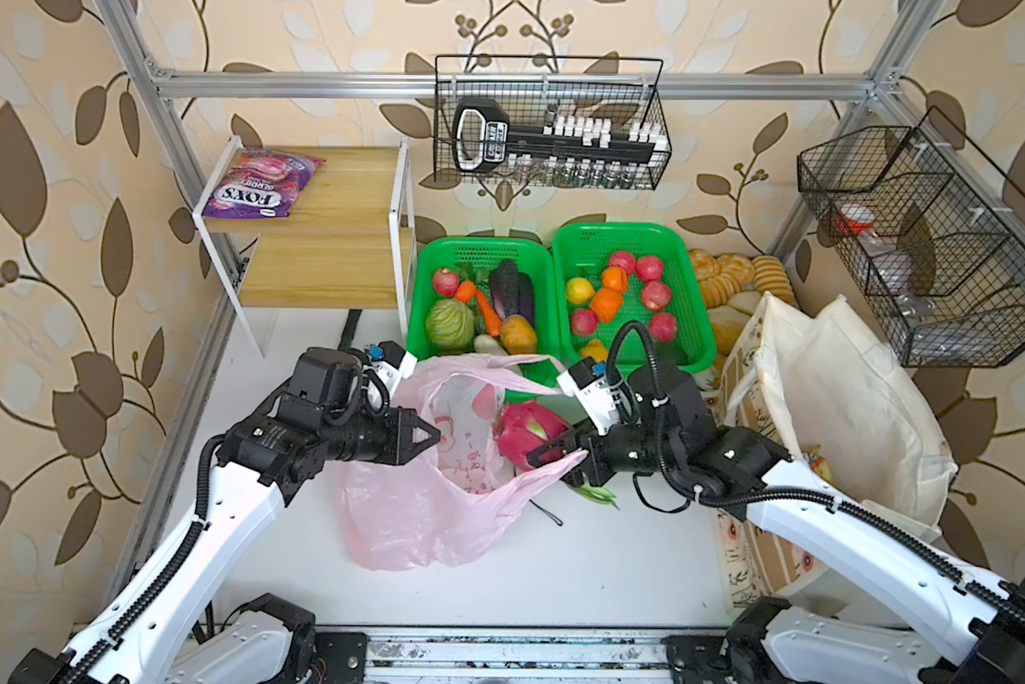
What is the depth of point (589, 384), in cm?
68.0
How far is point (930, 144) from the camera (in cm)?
79.7
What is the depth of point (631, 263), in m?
1.167
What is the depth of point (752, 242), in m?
1.214
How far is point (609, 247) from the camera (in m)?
1.187
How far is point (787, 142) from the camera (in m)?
1.024
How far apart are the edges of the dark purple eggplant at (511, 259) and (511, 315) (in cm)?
12.1
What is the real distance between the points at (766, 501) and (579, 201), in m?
0.736
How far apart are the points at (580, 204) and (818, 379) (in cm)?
53.2
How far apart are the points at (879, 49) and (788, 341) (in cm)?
51.6
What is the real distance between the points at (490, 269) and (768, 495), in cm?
74.0
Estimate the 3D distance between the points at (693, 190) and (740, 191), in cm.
9.6
